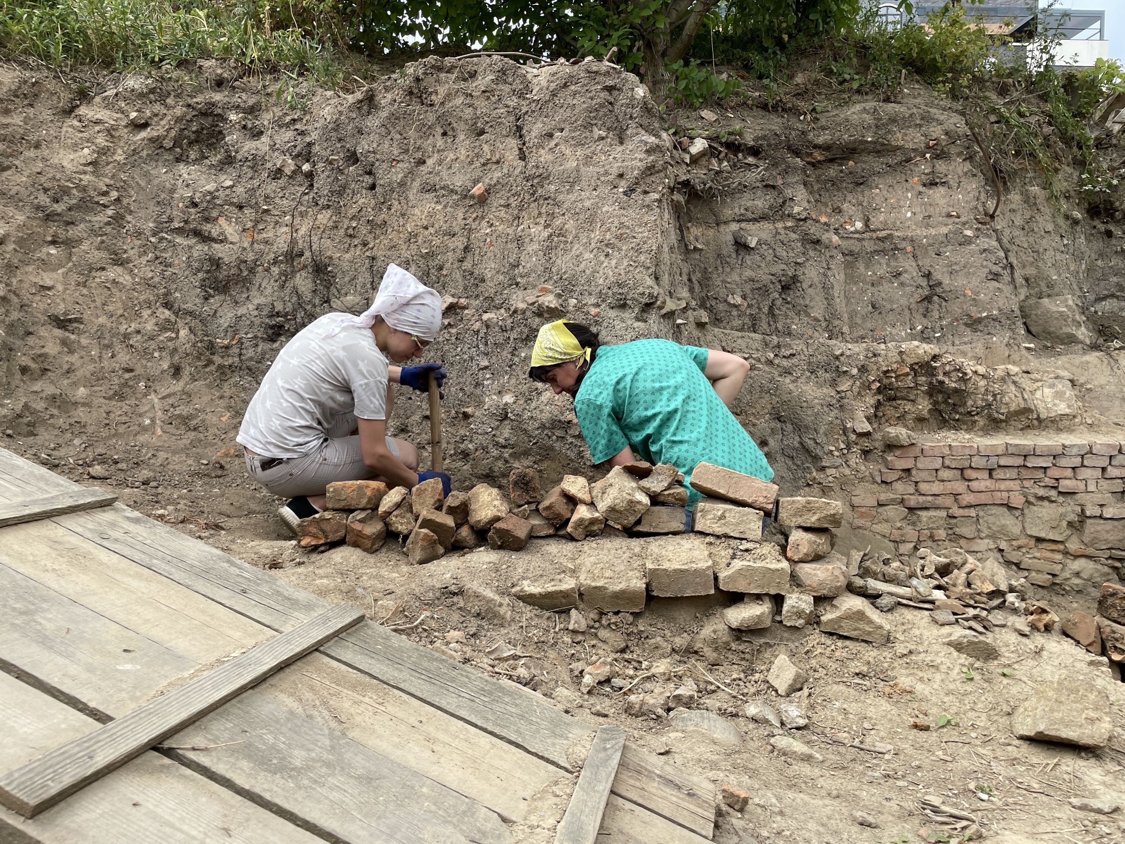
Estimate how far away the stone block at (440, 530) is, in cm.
310.2
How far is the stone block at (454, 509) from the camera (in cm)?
318.0
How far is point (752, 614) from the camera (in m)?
2.812
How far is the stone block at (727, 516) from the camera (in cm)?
298.2
